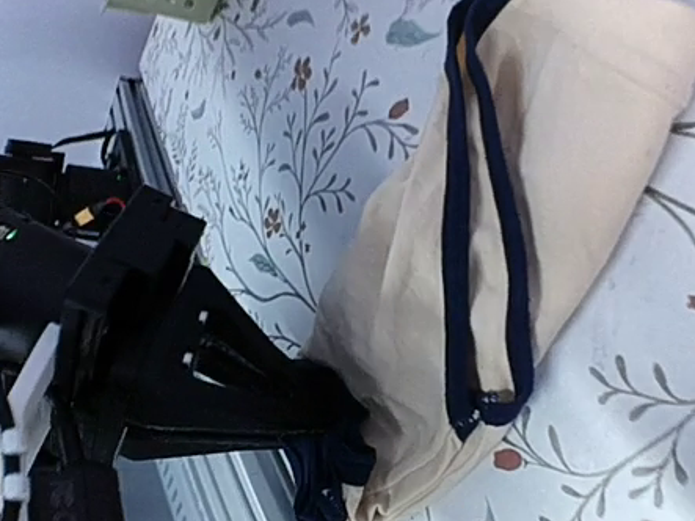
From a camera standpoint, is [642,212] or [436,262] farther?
[436,262]

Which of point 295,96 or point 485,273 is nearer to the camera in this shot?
point 485,273

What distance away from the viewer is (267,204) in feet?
0.899

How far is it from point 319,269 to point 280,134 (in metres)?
0.083

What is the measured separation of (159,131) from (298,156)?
0.243 metres

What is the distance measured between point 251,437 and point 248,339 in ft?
0.119

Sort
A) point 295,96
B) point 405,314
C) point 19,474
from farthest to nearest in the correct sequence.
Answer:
point 295,96
point 405,314
point 19,474

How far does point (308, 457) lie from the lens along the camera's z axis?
7.26 inches

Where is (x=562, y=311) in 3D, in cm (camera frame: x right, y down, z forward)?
(5.8, 1.3, 13.7)

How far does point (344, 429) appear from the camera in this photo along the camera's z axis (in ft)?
0.603

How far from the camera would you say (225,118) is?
0.329 meters

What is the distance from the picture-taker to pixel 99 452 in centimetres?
15.4

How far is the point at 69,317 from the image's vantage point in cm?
13.6

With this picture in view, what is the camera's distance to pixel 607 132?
12.4 centimetres

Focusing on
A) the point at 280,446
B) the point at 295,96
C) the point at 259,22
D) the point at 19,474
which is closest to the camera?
the point at 19,474

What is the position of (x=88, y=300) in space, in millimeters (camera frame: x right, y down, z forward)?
(-73, 10, 138)

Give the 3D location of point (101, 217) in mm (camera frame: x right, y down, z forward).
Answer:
(-225, -41, 455)

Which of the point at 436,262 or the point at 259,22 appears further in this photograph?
the point at 259,22

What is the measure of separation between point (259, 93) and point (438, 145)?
16.7cm

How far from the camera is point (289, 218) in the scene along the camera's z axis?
0.256m

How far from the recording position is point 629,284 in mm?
125

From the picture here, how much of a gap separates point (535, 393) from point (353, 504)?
0.237ft

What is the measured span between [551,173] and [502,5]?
0.180 ft
